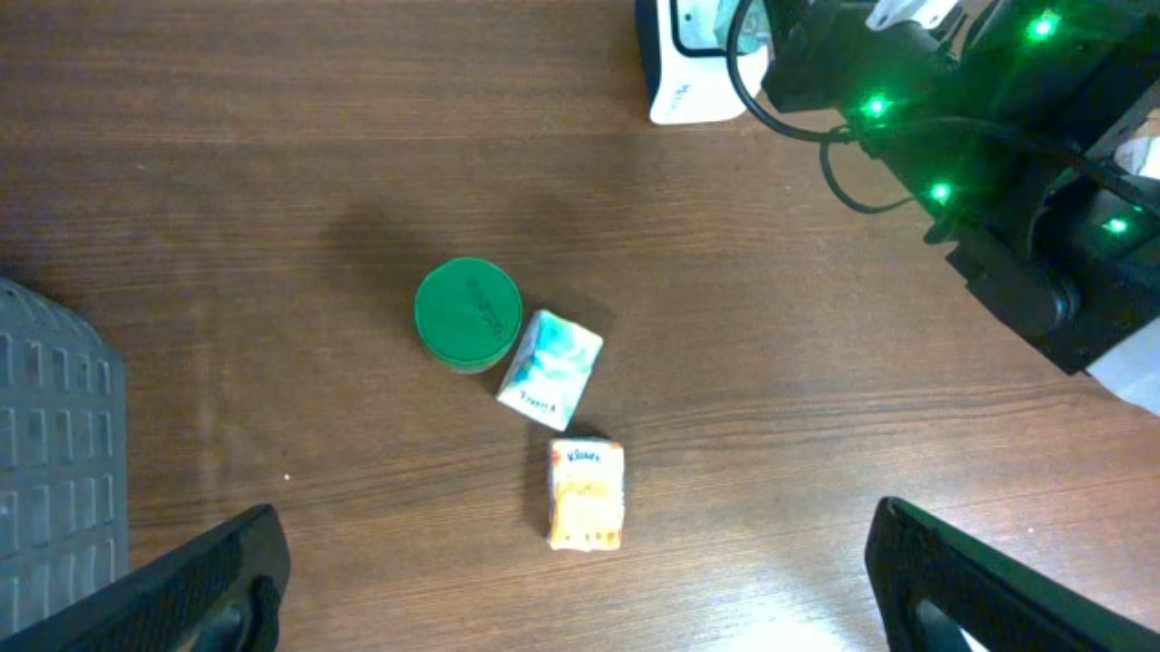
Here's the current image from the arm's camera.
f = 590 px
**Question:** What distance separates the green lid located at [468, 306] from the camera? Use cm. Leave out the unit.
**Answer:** 36.3

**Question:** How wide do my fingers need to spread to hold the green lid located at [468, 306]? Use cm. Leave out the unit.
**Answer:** 6.4

